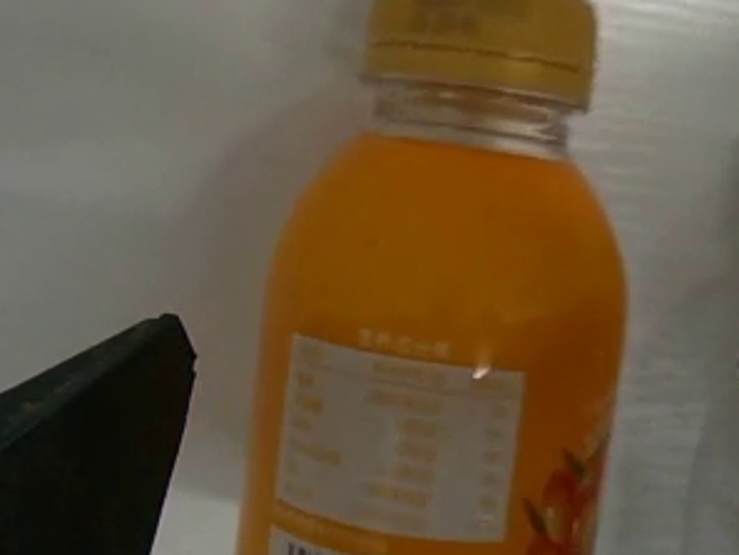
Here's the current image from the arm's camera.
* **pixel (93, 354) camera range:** 13 cm
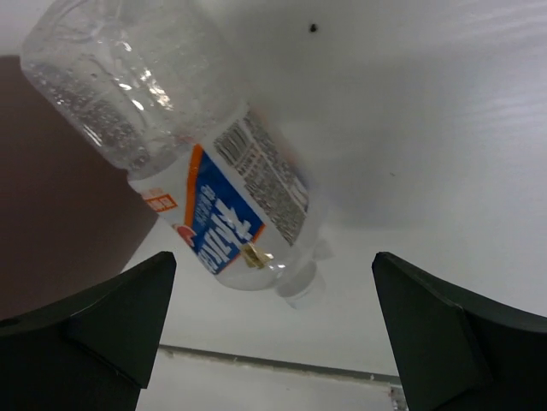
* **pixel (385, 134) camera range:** 17 cm
